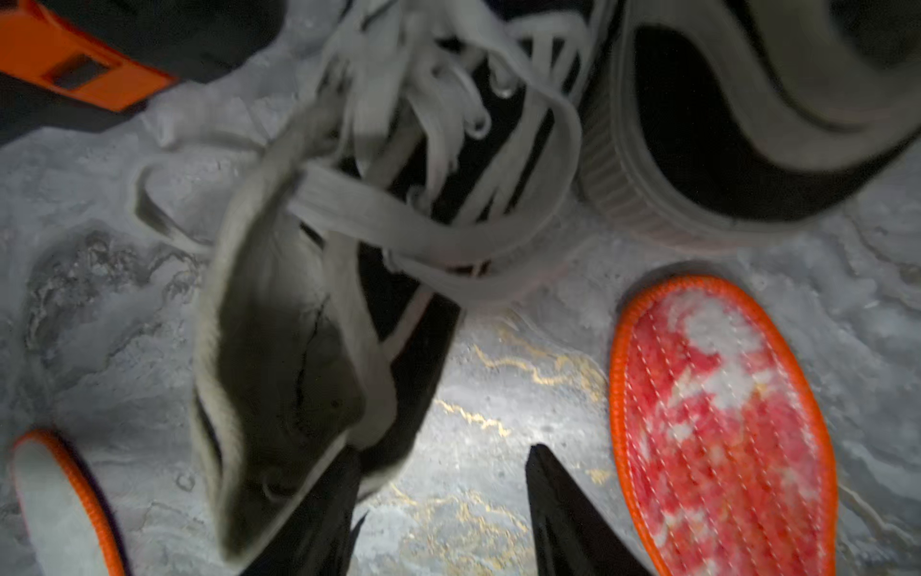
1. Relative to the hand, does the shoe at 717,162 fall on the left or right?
Right.
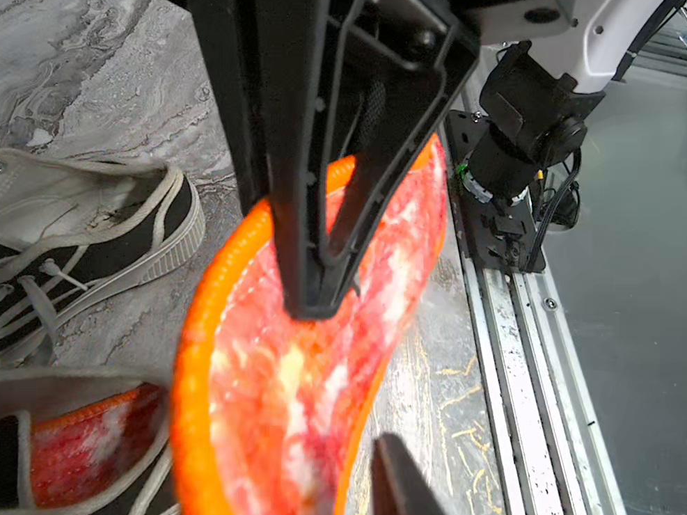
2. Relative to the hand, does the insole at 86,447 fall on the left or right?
Left.
